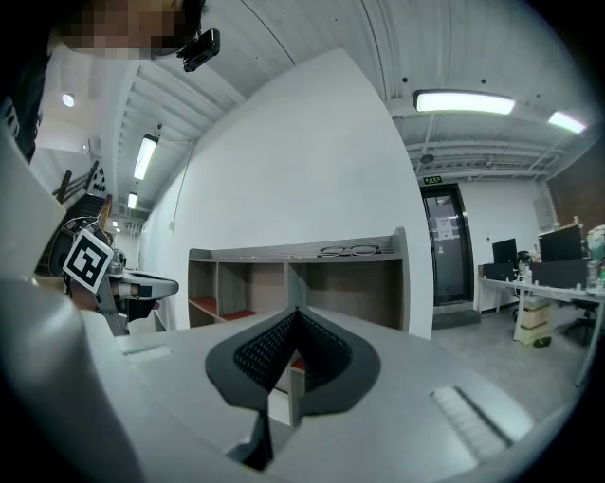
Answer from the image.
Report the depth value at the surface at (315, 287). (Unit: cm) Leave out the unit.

43.2

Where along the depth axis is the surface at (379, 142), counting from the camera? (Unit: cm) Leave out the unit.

37.8

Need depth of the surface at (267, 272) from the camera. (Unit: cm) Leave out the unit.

52.4

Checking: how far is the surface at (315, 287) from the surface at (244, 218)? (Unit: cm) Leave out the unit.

43.9

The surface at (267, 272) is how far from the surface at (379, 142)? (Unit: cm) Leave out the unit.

60.2

